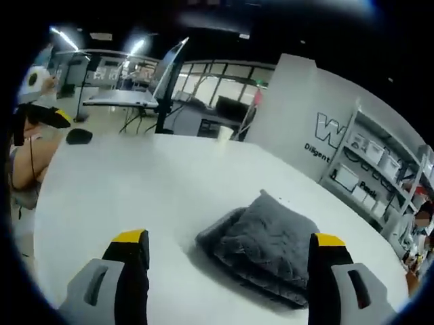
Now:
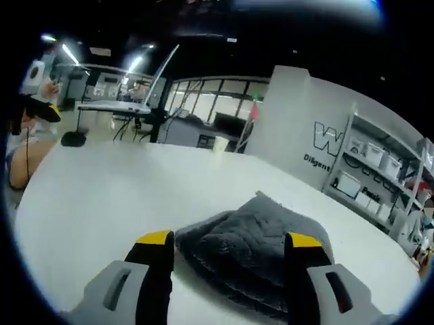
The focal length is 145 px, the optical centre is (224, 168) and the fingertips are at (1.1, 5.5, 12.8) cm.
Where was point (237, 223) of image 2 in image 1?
[247, 226]
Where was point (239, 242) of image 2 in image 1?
[252, 244]
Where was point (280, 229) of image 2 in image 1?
[281, 230]
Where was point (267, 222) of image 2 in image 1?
[271, 223]
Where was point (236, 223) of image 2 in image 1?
[246, 225]
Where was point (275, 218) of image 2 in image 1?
[278, 218]
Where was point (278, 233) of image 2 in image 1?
[280, 233]
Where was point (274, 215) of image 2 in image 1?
[277, 216]
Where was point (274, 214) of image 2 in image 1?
[276, 215]
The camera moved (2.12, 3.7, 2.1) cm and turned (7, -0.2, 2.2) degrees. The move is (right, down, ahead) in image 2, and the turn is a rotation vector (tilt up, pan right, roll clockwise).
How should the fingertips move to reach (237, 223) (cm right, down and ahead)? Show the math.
In image 1: (247, 226)
Lens distortion: too large to triangulate
Depth ≈ 14.3 cm
Right of the camera ≈ 1.3 cm
Down from the camera ≈ 5.8 cm
Offset = (right, down, depth) − fingertips = (1.3, 5.8, 14.3) − (1.1, 5.5, 12.8) = (0.2, 0.3, 1.5) cm
Is that point where the fingertips would close? no
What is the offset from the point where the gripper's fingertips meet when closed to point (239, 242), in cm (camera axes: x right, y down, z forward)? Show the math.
In image 1: (252, 244)
Lens distortion: too large to triangulate
Depth ≈ 11.1 cm
Right of the camera ≈ 1.3 cm
Down from the camera ≈ 6.3 cm
Offset = (right, down, depth) − fingertips = (1.3, 6.3, 11.1) − (1.1, 5.5, 12.8) = (0.2, 0.8, -1.7) cm
Is that point where the fingertips would close? yes
